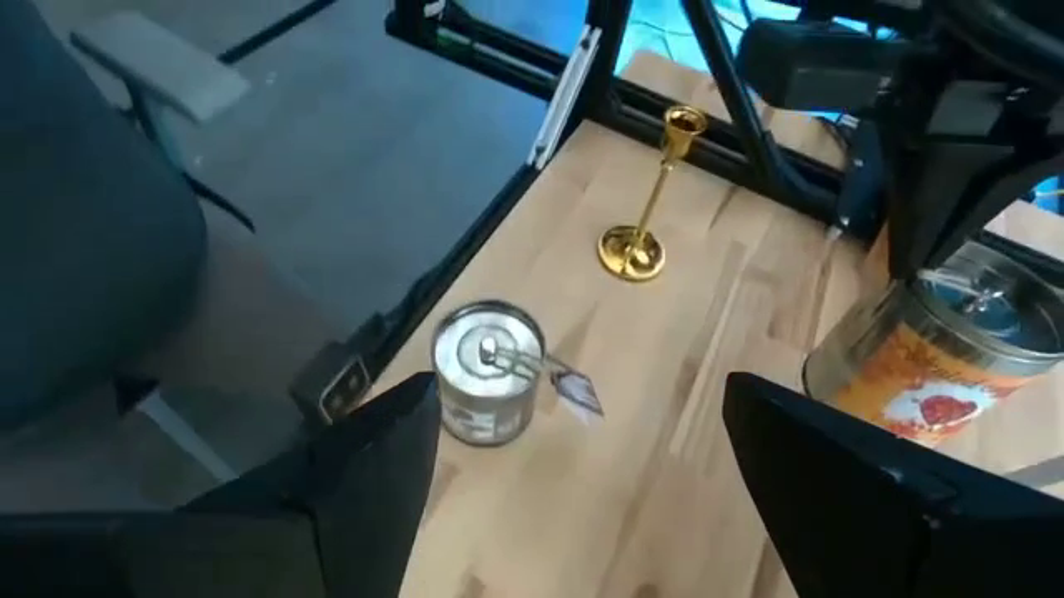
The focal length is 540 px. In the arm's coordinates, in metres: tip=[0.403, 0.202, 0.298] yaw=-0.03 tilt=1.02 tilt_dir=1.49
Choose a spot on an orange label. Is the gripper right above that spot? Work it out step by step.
Orange label: at (918, 391)
Where the gripper would land: below the image
Offset right in the image ≈ 0.173 m
Offset up in the image ≈ 0.065 m
Image right, in the arm's axes = (cos(yaw), sin(yaw)) = (cos(-0.03), sin(-0.03)) = (1.000, -0.030)
Image up, in the arm's axes = (-sin(yaw), cos(yaw)) = (0.030, 1.000)
Move = offset right · image right + offset up · image up = 0.173 · (1.000, -0.030) + 0.065 · (0.030, 1.000) = (0.175, 0.060) m
Goal = tip + move = (0.403, 0.202) + (0.175, 0.060) = (0.578, 0.262) m
Length of the move = √(0.175² + 0.060²) = 0.185 m
Lined up (within 0.02 m)? 0.185 ≥ 0.02, so no
